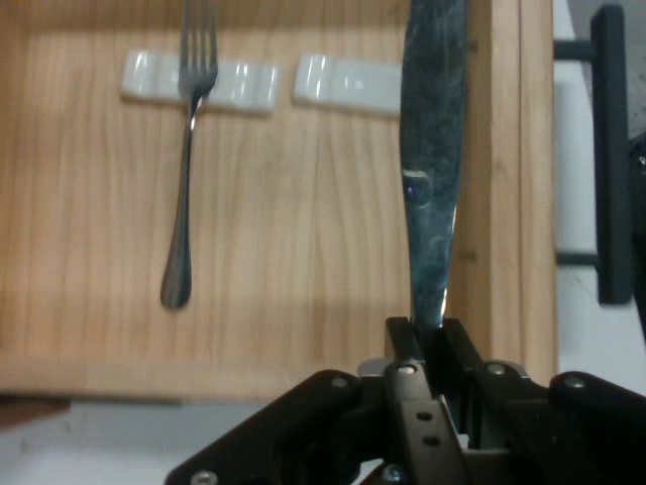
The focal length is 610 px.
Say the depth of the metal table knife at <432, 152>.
roughly 166 mm
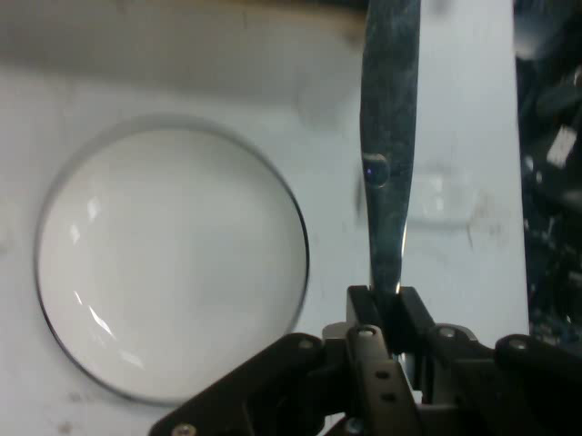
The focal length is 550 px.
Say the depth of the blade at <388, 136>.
roughly 163 mm
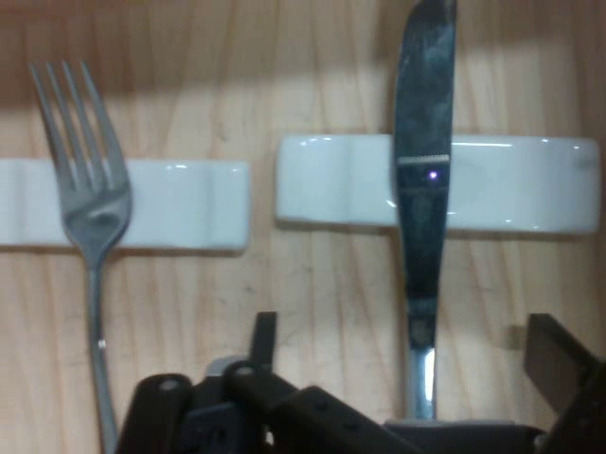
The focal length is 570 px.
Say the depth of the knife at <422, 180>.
roughly 213 mm
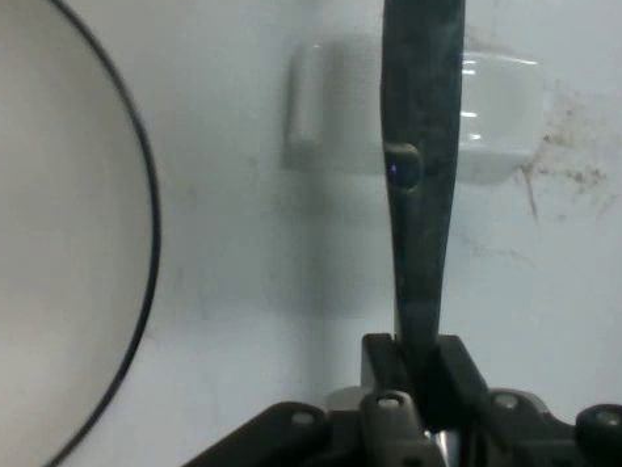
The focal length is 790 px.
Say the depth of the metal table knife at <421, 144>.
roughly 165 mm
